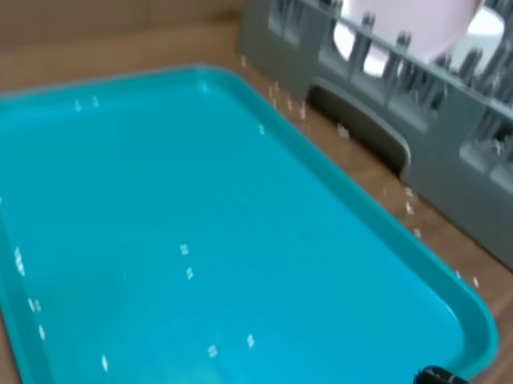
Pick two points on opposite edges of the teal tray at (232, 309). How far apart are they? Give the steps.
Real span: about 31.1 cm
Opposite edges: (3, 314), (408, 233)
Apparent span = sqrt((408 - 3)^2 + (314 - 233)^2) = 413 px
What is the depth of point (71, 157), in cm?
39.4
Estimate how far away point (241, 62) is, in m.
0.58
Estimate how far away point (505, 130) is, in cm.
34.6
